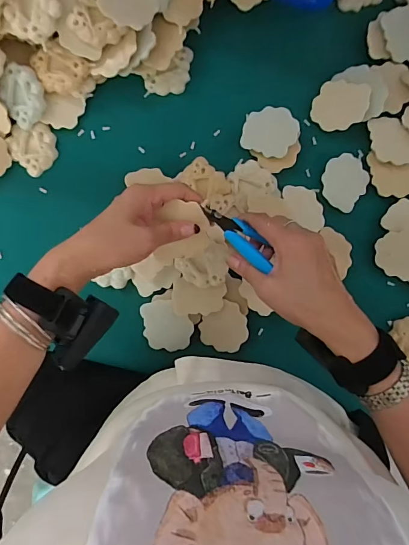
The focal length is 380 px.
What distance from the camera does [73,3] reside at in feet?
1.29

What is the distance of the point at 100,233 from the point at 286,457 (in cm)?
21.2

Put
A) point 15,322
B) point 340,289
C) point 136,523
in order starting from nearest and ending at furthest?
1. point 136,523
2. point 15,322
3. point 340,289

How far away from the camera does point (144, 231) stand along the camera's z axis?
31.8cm

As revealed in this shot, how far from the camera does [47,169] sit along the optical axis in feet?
1.51

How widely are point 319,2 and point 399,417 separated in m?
0.45

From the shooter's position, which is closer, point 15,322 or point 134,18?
point 15,322

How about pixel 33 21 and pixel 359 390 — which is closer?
pixel 359 390

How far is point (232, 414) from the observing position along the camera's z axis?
0.26 m

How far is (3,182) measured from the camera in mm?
455

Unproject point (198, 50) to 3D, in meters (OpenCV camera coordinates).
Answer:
(-0.008, -0.266, 0.458)

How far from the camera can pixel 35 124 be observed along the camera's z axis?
448 mm

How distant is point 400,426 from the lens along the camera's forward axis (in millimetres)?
306

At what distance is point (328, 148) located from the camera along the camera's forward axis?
46.6 centimetres

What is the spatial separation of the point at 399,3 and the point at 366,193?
229 mm

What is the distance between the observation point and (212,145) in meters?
0.47

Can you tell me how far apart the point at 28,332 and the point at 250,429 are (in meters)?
0.18

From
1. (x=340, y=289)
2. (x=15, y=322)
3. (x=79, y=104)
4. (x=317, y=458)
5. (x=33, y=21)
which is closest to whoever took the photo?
(x=317, y=458)

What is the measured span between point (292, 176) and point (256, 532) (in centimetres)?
38.2

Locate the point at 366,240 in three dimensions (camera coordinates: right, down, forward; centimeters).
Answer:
(19.8, -3.9, 46.6)

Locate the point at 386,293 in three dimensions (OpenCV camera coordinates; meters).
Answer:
(0.228, 0.027, 0.477)

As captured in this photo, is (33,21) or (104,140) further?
(104,140)

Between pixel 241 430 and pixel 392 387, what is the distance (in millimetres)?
134
